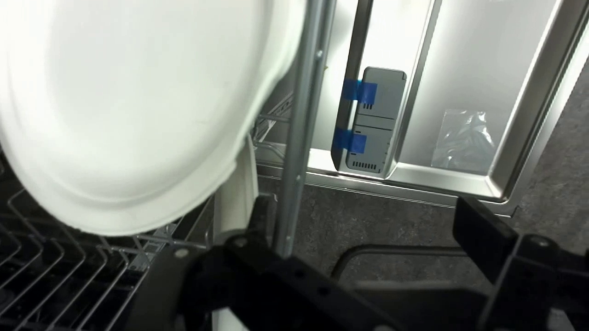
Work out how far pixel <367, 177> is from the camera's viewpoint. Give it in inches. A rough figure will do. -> 27 inches
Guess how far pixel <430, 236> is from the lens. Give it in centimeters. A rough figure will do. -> 98 centimeters
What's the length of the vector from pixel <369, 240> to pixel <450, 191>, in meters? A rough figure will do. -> 0.38 meters
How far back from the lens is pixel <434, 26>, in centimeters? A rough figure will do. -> 58 centimeters
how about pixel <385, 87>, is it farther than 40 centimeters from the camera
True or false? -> true
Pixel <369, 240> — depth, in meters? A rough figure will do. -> 0.99 meters
